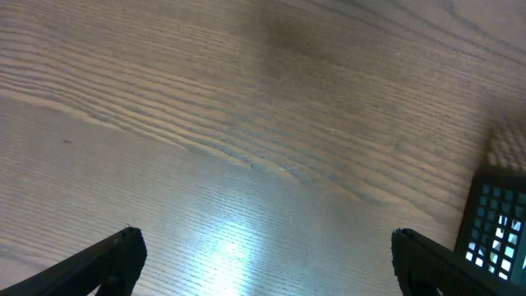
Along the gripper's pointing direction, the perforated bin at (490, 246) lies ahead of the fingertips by 13.0 centimeters.
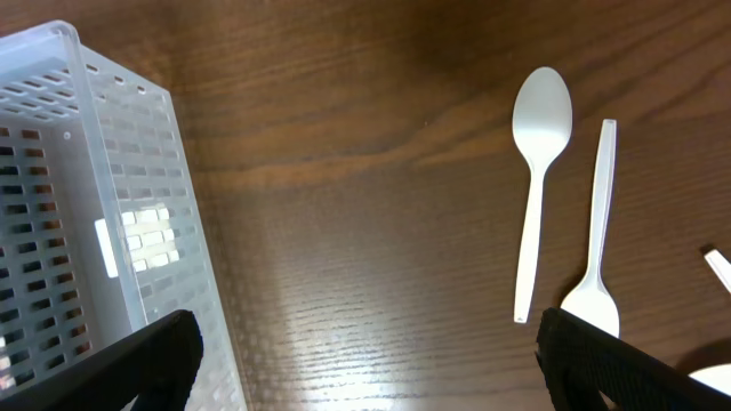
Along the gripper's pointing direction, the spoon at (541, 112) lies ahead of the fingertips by 17.1 centimeters.
